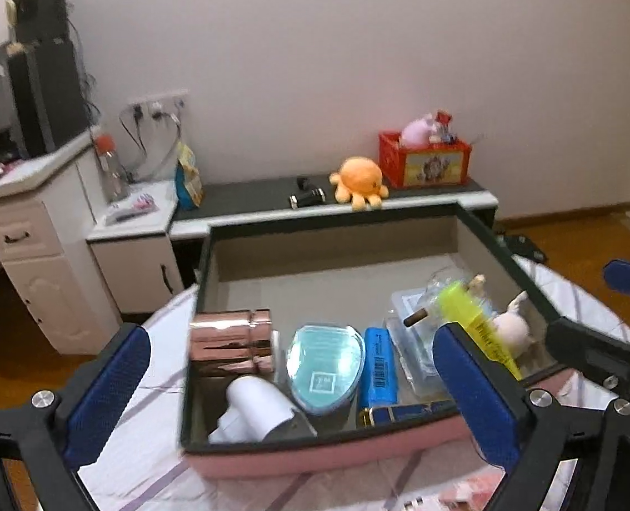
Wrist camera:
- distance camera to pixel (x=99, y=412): 0.07 m
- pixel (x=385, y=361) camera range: 0.25 m
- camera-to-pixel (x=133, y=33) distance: 0.91 m
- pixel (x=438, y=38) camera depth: 1.11 m
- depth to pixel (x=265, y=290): 0.34 m
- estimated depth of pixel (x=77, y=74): 0.87 m
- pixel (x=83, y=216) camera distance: 0.93 m
